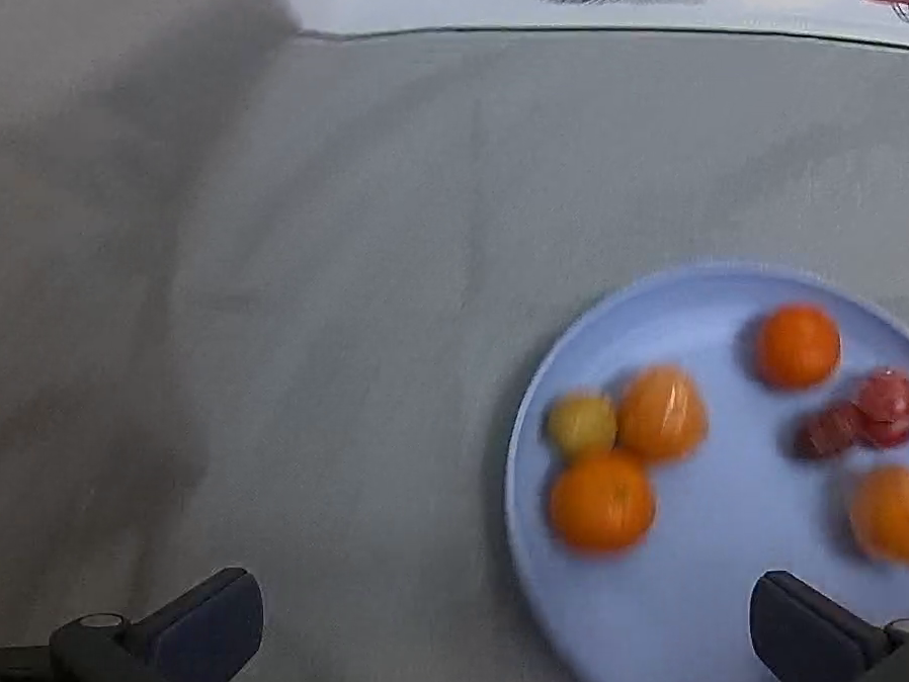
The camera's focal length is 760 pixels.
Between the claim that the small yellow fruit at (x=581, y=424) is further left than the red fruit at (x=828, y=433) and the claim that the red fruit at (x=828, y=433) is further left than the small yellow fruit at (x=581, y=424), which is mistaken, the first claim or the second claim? The second claim
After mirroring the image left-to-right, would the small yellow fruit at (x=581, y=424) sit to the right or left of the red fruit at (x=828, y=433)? Right
